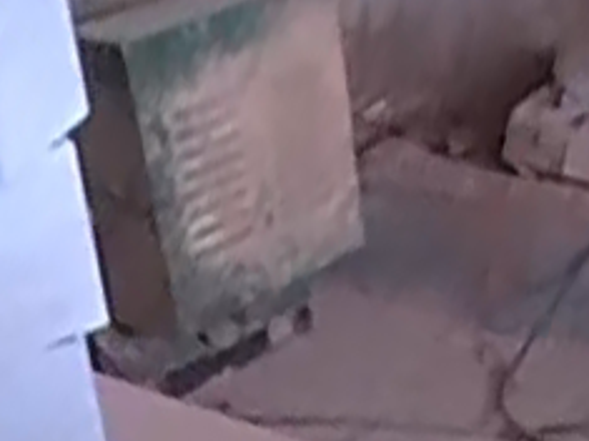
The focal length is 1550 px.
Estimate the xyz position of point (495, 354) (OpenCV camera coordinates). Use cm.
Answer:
(37.0, 24.7, 284.9)

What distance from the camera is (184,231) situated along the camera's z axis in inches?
109.52

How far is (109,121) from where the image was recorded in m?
2.704

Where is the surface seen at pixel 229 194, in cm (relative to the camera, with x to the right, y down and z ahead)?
(-11.9, -4.8, 285.4)

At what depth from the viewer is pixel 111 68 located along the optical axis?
271.7 centimetres

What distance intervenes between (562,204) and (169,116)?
0.707m

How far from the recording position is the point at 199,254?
2.792m

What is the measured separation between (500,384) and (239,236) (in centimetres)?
57.3

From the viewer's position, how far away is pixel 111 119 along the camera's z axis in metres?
2.696

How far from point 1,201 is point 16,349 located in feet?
0.294

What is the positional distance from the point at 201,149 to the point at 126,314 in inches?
13.29

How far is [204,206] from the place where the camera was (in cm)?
279.7

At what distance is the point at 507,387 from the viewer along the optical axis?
2867 millimetres

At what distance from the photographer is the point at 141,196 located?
2.782 m

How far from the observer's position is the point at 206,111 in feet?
9.481

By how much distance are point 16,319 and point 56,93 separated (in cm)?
13.1

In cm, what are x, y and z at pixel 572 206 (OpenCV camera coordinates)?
(47.5, -2.4, 264.2)

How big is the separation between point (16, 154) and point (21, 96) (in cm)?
3.5
